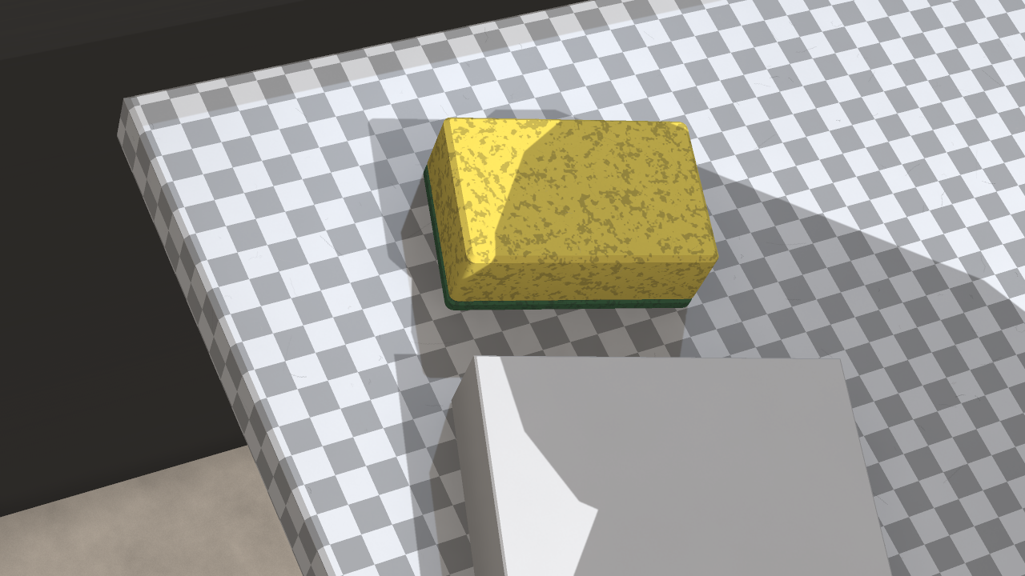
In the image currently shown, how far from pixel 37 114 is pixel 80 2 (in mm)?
94

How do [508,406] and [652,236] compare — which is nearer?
[508,406]

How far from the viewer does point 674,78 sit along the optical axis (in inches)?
34.80

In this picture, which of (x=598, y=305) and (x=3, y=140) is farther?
(x=3, y=140)

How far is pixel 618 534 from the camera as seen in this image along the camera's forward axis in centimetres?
72.2

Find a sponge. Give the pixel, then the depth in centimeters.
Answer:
[567,214], 78.4 centimeters

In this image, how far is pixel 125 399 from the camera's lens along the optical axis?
1.470 meters

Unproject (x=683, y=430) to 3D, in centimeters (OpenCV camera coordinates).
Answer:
(6.2, 5.1, 75.0)

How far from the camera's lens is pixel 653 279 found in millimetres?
798

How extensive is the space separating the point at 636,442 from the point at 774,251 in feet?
0.469

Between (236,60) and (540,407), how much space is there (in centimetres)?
47.7

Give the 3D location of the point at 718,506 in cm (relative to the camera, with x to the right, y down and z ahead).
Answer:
(7.3, 7.8, 73.8)

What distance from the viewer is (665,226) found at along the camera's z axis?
794 mm

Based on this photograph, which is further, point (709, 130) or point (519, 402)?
point (709, 130)

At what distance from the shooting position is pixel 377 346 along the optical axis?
2.552ft

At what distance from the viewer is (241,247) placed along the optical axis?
2.573 feet

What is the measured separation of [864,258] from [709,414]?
0.458 ft

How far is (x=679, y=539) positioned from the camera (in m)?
0.727
